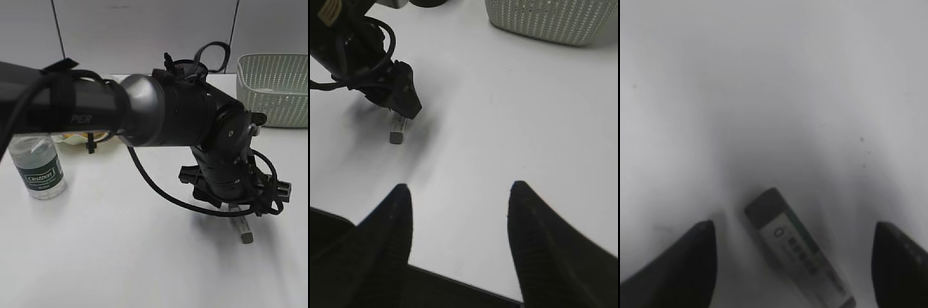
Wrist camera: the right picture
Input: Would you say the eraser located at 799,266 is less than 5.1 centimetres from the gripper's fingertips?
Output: Yes.
